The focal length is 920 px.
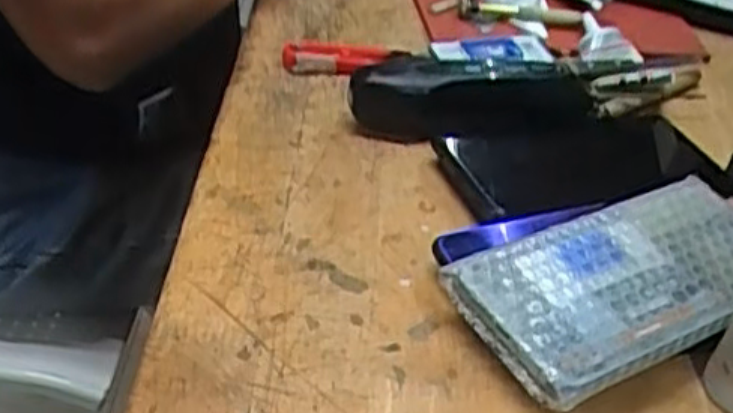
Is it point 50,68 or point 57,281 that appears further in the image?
point 57,281

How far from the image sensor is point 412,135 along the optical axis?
0.49 m

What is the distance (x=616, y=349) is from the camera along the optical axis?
0.36 m

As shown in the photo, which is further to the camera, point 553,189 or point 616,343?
point 553,189

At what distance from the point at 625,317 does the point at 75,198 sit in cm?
40.7

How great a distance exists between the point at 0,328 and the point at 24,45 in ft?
0.91

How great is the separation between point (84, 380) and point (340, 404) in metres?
0.41

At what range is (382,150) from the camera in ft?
1.59

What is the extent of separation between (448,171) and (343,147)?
58 millimetres

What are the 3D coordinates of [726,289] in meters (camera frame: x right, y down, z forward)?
(0.158, 0.036, 0.398)

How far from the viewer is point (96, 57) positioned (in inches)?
19.82

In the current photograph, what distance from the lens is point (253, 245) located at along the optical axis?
428mm

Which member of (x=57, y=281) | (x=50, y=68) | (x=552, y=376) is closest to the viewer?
(x=552, y=376)

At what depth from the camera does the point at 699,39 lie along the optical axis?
23.51 inches

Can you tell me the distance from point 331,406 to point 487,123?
0.20 metres

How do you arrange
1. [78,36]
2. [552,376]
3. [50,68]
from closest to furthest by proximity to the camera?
[552,376], [78,36], [50,68]

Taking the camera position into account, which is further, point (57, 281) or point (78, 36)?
point (57, 281)

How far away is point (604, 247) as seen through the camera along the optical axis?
0.40 meters

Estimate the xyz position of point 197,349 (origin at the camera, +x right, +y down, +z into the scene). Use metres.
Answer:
(-0.069, 0.059, 0.379)

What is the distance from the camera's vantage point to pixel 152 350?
374mm

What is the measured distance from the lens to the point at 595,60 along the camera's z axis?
54.1 centimetres

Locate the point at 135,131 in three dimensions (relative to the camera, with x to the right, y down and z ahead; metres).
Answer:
(-0.160, -0.052, 0.651)

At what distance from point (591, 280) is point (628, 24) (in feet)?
0.78
